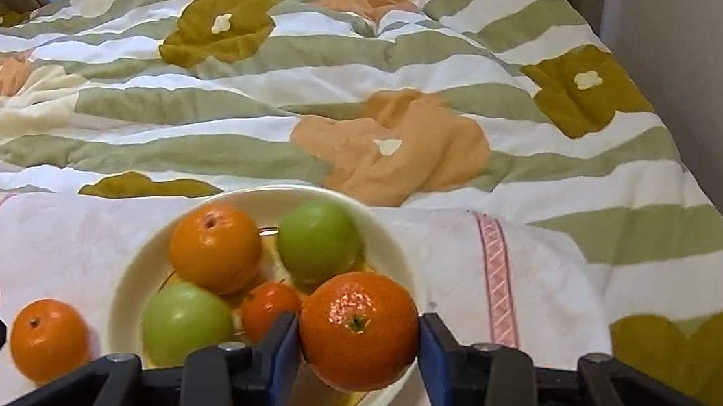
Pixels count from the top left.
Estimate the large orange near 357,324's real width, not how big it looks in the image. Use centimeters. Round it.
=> 3 centimeters
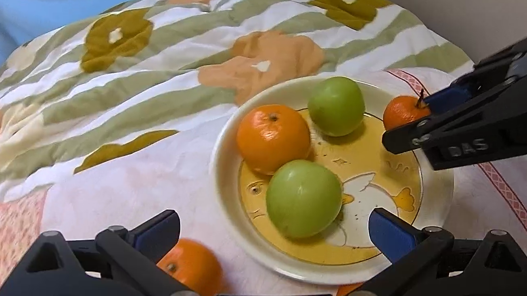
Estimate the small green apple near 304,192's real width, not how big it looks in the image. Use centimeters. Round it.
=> 5 centimeters
